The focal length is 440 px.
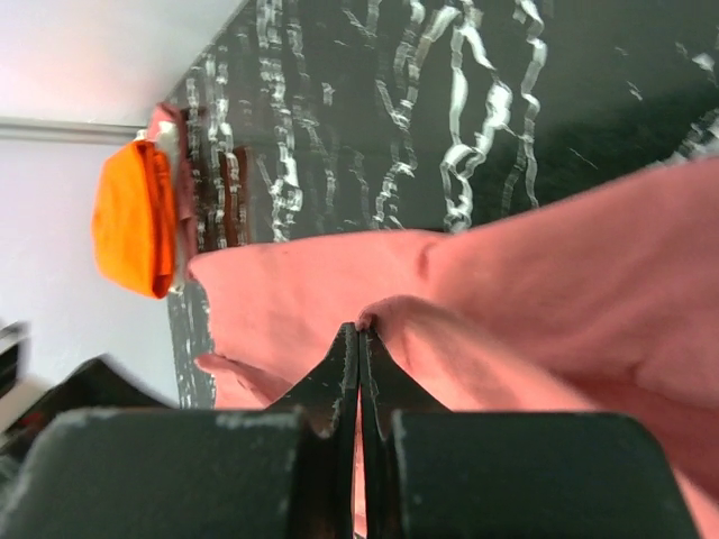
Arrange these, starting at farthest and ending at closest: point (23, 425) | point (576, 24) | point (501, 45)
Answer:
point (23, 425), point (501, 45), point (576, 24)

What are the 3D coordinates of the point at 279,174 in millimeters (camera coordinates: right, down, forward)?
(-79, -93, 412)

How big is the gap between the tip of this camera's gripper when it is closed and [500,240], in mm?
94

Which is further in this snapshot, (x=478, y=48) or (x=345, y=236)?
(x=345, y=236)

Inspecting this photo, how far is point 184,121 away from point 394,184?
0.457 m

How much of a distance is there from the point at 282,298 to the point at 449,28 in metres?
0.271

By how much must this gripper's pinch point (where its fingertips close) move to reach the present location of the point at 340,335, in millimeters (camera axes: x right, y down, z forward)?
(-5, -1, -19)

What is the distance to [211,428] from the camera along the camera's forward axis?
3.4cm

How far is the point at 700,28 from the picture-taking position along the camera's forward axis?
15.3 cm

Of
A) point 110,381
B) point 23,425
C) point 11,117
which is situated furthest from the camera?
point 11,117

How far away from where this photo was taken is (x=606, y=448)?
32 millimetres

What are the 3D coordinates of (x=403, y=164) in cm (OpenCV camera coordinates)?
(2.5, -6.9, 27.8)

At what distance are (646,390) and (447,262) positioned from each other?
0.342 feet

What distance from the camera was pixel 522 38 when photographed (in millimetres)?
205

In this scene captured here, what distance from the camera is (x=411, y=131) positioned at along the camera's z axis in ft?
0.883

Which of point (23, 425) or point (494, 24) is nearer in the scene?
point (494, 24)

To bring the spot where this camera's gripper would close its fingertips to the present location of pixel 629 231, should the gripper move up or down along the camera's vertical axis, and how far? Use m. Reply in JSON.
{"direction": "up", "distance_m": 0.035}

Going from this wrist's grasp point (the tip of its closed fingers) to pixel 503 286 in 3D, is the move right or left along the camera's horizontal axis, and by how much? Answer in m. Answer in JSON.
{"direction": "right", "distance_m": 0.069}

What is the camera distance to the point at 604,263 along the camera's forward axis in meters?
0.174

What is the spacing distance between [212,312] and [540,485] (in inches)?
23.50

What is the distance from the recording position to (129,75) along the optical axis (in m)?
0.594

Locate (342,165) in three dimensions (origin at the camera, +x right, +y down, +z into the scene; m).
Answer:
(-0.016, -0.082, 0.330)

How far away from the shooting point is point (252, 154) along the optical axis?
17.92 inches

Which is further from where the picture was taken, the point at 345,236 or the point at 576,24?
the point at 345,236

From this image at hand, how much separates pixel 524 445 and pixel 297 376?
1.320ft

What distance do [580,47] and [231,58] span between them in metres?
0.393

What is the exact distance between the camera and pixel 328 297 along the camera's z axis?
354 millimetres
